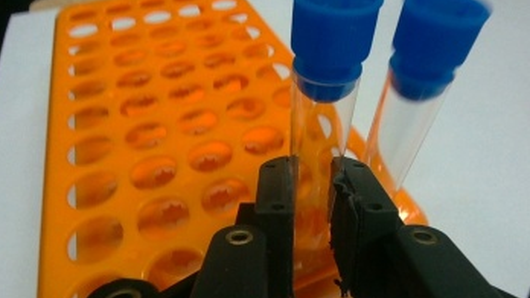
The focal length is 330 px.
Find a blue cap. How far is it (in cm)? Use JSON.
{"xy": [335, 15], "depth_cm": 5.0}
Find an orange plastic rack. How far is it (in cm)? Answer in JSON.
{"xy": [171, 82], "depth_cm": 16.6}
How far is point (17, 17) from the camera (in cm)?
31.6
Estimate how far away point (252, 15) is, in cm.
21.2
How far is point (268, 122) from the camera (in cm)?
14.6
